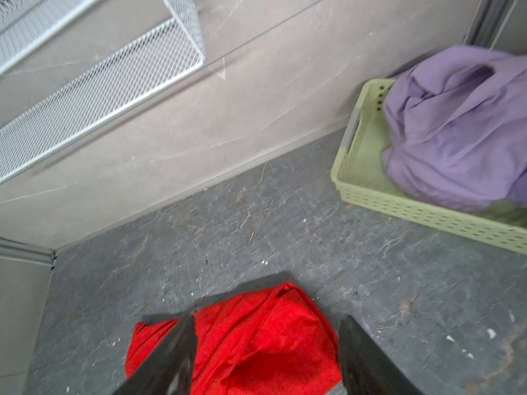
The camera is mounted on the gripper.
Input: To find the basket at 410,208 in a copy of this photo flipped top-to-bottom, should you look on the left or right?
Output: right
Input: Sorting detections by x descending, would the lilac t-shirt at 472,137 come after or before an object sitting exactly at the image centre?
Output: before
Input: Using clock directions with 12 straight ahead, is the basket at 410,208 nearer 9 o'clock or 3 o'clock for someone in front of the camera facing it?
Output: 9 o'clock
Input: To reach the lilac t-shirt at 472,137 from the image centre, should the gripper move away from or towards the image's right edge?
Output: towards
